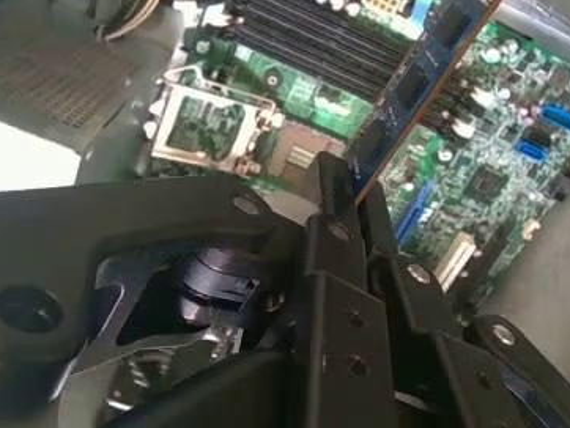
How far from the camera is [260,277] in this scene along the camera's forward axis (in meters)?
0.112

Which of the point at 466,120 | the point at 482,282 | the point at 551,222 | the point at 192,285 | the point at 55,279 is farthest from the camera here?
the point at 482,282

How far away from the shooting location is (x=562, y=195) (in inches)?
14.70

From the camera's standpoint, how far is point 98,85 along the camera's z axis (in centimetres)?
29.2

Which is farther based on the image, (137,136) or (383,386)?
(137,136)

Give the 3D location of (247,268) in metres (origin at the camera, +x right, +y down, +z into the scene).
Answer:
(-0.006, 0.010, 0.111)

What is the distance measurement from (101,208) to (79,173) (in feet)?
0.534

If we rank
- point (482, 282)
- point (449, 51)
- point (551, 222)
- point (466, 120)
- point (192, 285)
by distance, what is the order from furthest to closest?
point (482, 282)
point (551, 222)
point (466, 120)
point (449, 51)
point (192, 285)

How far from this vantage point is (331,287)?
0.097 m

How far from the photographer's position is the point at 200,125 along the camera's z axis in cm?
37.7

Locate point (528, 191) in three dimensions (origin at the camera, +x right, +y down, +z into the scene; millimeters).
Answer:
(153, -14, 382)

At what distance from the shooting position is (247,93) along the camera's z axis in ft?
1.165

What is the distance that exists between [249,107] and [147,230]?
0.276 metres

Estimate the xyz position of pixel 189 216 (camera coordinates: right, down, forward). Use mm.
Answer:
(-15, 0, 102)

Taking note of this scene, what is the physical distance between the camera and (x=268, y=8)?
335 millimetres

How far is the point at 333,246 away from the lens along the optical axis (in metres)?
0.118

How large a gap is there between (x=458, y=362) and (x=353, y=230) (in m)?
0.045

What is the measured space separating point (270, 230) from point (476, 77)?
0.270 metres

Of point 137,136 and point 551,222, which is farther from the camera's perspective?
point 551,222

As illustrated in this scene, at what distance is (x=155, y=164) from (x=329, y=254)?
11.57 inches

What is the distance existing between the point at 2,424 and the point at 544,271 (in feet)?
1.186

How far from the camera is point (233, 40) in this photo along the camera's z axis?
345 millimetres
